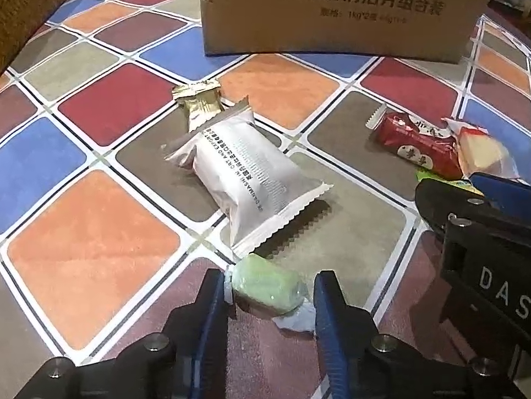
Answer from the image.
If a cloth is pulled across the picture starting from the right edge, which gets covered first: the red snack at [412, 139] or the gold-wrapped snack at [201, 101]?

The red snack.

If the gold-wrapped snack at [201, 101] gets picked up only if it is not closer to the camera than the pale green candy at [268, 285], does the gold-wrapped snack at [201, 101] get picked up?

Yes.

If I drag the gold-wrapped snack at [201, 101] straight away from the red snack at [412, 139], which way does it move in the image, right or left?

Left.

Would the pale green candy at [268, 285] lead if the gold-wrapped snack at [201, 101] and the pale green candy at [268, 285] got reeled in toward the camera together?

Yes.

